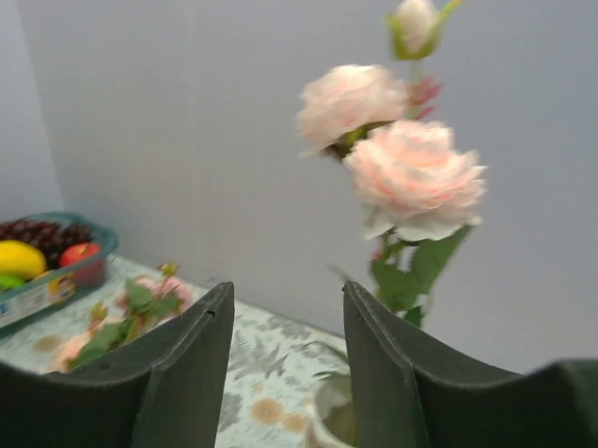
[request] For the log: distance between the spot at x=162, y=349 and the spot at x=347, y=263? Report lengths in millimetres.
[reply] 561 mm
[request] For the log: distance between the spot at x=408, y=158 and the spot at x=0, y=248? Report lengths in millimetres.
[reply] 689 mm
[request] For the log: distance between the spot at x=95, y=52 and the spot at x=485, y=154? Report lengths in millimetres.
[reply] 654 mm
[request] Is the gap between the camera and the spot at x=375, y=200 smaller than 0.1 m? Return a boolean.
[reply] false
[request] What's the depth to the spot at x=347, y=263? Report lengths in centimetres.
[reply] 63.3 cm
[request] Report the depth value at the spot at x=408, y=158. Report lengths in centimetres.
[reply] 22.7 cm
